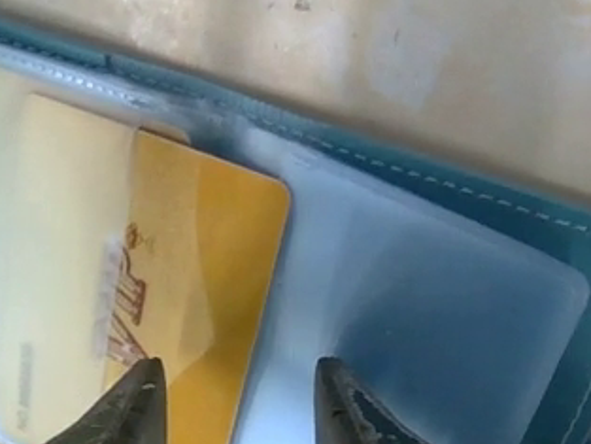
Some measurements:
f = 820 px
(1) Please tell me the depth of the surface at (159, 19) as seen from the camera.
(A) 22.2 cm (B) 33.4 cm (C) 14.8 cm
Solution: (C) 14.8 cm
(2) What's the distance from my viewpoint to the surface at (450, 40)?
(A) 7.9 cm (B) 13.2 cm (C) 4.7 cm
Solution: (B) 13.2 cm
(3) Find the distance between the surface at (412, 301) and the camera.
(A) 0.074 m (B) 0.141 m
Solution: (B) 0.141 m
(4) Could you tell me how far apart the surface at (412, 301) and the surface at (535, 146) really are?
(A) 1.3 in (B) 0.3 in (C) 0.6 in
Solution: (A) 1.3 in
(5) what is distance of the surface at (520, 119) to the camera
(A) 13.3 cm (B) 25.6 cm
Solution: (A) 13.3 cm
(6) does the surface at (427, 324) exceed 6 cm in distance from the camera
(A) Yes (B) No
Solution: (A) Yes
